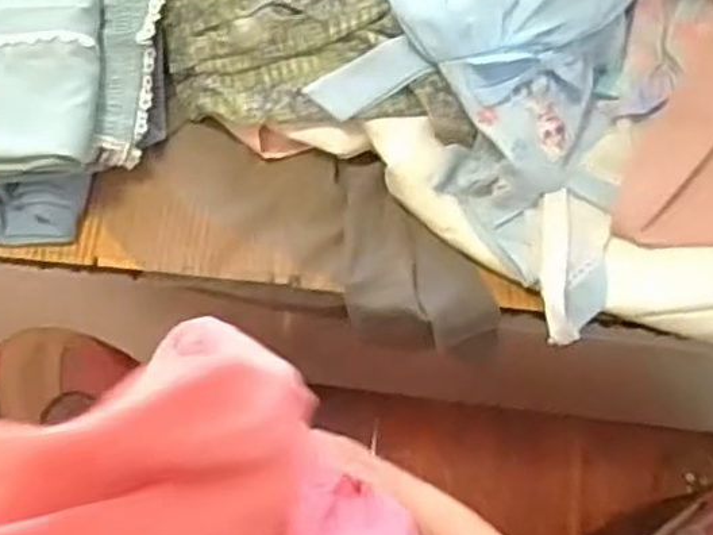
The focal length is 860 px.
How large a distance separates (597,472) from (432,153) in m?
0.550

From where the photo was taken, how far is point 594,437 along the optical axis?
3.446 feet

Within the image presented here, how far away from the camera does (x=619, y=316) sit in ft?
2.240

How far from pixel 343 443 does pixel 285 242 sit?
0.232m

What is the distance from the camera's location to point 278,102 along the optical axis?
678mm

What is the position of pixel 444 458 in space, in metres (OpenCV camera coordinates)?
(0.101, 0.216, 1.037)

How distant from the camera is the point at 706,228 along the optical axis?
2.167 feet

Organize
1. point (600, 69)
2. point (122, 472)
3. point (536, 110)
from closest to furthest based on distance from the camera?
point (122, 472), point (536, 110), point (600, 69)

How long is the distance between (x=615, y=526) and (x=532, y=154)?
57.9cm

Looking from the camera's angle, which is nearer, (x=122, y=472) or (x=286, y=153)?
(x=122, y=472)

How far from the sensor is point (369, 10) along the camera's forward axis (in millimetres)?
662

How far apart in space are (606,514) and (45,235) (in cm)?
72.5

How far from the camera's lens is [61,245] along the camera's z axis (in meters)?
0.702

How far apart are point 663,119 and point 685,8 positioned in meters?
0.097

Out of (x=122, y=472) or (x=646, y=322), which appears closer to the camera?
(x=122, y=472)

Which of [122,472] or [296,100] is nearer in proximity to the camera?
[122,472]

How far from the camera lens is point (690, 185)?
2.220 feet

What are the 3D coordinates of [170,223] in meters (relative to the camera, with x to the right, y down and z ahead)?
(-0.155, -0.037, 0.709)

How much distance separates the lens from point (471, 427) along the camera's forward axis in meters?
1.044

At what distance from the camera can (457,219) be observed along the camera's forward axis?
69.2 cm

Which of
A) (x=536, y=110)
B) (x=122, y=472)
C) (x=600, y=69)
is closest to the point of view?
(x=122, y=472)

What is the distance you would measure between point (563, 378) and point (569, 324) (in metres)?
0.394

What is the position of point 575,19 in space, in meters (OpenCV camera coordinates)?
(0.168, -0.190, 0.648)
